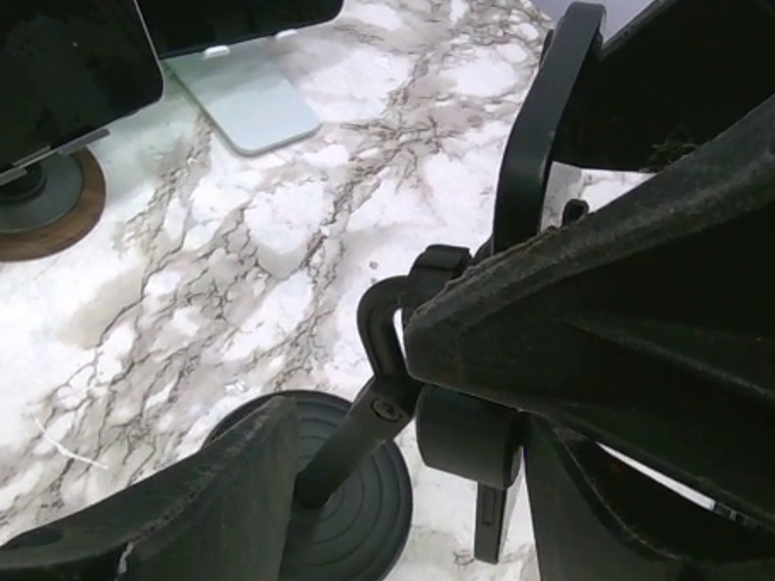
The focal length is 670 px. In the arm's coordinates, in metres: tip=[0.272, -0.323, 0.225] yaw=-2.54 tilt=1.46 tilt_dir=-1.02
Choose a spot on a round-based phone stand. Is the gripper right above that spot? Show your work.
Round-based phone stand: pixel (33, 218)
Spot straight below the gripper: (410, 413)
Offset right in the picture: about -0.143 m
Offset up in the picture: about 0.170 m
Picture right, in the arm's axes = (cos(yaw), sin(yaw)) = (cos(-2.54), sin(-2.54)) = (-0.824, -0.566)
Picture up, in the arm's axes = (-sin(yaw), cos(yaw)) = (0.566, -0.824)
Move = offset right * picture right + offset up * picture up = -0.143 * (-0.824, -0.566) + 0.170 * (0.566, -0.824) = (0.214, -0.059) m
New position = tip + move = (0.272, -0.323) + (0.214, -0.059) = (0.486, -0.382) m
Length of the move = sqrt(0.214^2 + (-0.059)^2) = 0.222 m
Lined up (within 0.02 m)? 0.222 >= 0.02, so no
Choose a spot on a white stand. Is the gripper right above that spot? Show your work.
White stand: pixel (233, 82)
Spot straight below the gripper: (410, 413)
Offset right in the picture: about -0.066 m
Offset up in the picture: about 0.314 m
Picture right, in the arm's axes = (cos(yaw), sin(yaw)) = (cos(-2.54), sin(-2.54)) = (-0.824, -0.566)
Picture up, in the arm's axes = (-sin(yaw), cos(yaw)) = (0.566, -0.824)
Move = offset right * picture right + offset up * picture up = -0.066 * (-0.824, -0.566) + 0.314 * (0.566, -0.824) = (0.232, -0.221) m
New position = tip + move = (0.272, -0.323) + (0.232, -0.221) = (0.504, -0.544) m
Length of the move = sqrt(0.232^2 + (-0.221)^2) = 0.320 m
Lined up (within 0.02 m)? 0.320 >= 0.02, so no
